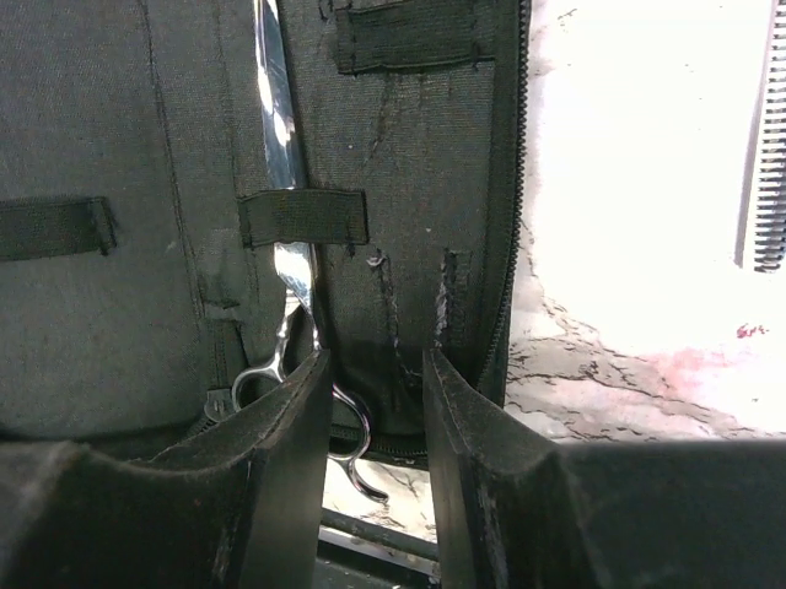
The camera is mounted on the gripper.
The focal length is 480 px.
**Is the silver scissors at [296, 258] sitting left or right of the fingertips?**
left

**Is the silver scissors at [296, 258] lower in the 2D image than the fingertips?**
no

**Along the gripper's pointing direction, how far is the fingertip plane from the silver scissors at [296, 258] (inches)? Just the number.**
1

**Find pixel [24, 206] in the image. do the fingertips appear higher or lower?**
lower

